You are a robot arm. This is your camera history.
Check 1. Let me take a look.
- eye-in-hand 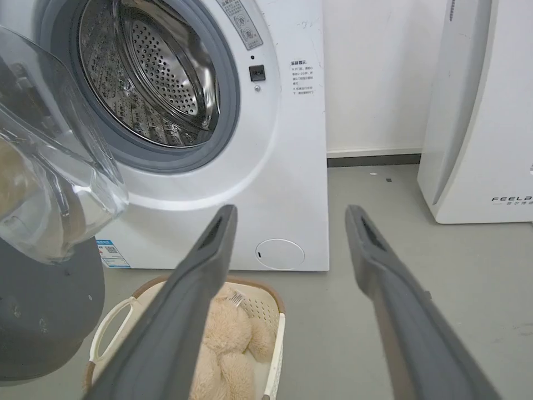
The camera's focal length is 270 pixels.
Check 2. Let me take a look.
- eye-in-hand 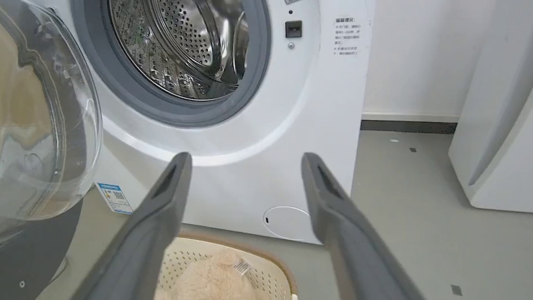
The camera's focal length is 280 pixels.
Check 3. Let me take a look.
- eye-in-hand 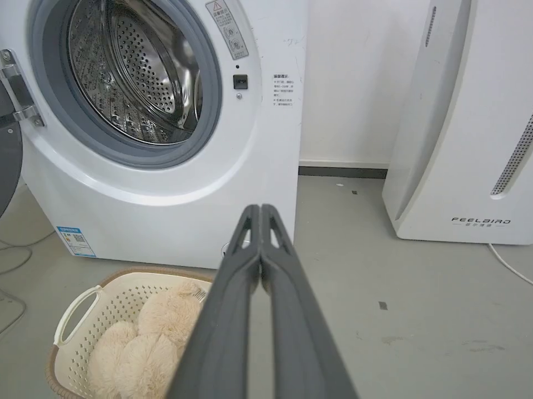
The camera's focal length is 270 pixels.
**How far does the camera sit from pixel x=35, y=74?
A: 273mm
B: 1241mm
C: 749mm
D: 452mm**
D: 452mm

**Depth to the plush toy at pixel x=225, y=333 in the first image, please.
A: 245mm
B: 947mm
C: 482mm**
C: 482mm

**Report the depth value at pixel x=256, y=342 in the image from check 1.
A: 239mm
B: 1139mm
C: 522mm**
C: 522mm

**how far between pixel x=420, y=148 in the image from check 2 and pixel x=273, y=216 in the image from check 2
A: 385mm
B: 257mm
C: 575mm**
C: 575mm

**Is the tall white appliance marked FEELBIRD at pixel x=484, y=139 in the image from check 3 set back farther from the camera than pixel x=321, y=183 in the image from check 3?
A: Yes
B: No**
B: No

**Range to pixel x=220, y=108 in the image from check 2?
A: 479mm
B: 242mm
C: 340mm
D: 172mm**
A: 479mm

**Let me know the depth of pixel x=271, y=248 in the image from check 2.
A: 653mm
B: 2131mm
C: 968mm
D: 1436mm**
A: 653mm

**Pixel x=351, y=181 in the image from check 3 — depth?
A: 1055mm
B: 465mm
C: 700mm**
A: 1055mm

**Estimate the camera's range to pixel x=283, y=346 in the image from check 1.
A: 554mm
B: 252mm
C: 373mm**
A: 554mm

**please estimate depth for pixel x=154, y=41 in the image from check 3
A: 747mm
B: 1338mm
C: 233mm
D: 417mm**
A: 747mm

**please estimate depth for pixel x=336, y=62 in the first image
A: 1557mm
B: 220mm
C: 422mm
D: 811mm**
D: 811mm

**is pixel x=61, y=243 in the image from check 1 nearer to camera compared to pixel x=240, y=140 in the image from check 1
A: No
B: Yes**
B: Yes

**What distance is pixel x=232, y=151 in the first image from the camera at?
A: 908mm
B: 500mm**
B: 500mm

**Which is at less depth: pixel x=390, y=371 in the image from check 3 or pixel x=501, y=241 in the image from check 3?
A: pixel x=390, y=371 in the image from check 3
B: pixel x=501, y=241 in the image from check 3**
A: pixel x=390, y=371 in the image from check 3

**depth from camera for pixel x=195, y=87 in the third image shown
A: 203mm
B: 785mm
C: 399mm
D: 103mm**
B: 785mm

